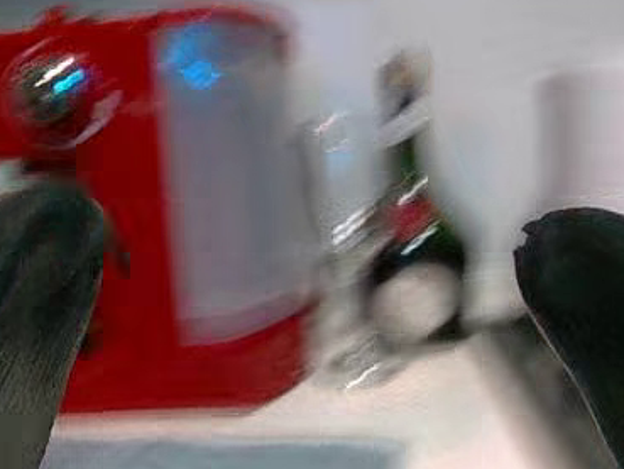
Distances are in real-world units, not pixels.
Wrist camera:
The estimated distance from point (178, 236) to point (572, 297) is 39.2 cm.
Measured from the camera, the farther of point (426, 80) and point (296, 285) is point (426, 80).
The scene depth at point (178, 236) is 46.6 cm.
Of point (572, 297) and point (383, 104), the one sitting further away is point (383, 104).
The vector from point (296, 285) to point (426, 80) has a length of 26.0 cm.
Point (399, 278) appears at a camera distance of 55.5 cm.
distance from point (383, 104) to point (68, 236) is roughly 52.1 cm
